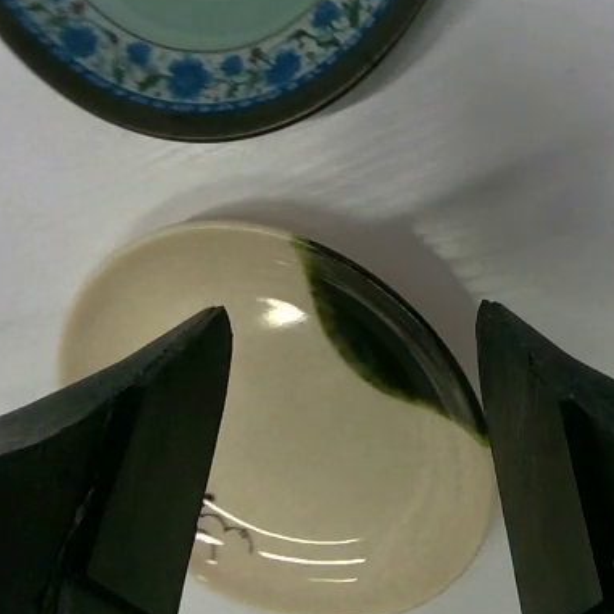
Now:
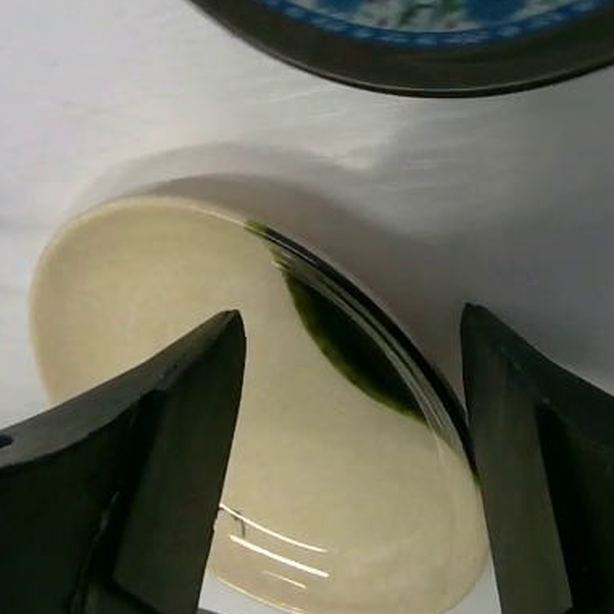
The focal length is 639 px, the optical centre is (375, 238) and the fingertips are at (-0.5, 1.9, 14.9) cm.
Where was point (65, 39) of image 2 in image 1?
[4, 165]
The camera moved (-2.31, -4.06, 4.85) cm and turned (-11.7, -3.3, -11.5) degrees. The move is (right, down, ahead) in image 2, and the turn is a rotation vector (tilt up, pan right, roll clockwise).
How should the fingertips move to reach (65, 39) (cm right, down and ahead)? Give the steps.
Same point in image 1: (4, 165)
Lens distortion: small
Without the rotation = (4, 165) rotated by (11.7, 3.3, 11.5) degrees = (68, -39)
Shift in y = -39 - 39 = -78 px
Pixels from centre = -39 - 238 = -277 px
Depth = (focal length * move down - pixels from centre * move ahead) / shift = (639 * (-4.06) - (-277) * 4.85) / (-78) = (-2594.34 - (-1343.45)) / (-78) = -1250.89 / (-78) = 16.0 cm
Right of the camera = (x - centre x) * depth / focal length = (65 - 375) * 16.0 / 639 = -7.8 cm
Down from the camera = (y - centre y) * depth / focal length = (39 - 238) * 16.0 / 639 = -5.0 cm
From the fingertips = (right, down, depth) - fingertips = (-7.8, -5.0, 16.0) - (-0.5, 1.9, 14.9) = (-7.3, -6.9, 1.1) cm
Between the fingers? no
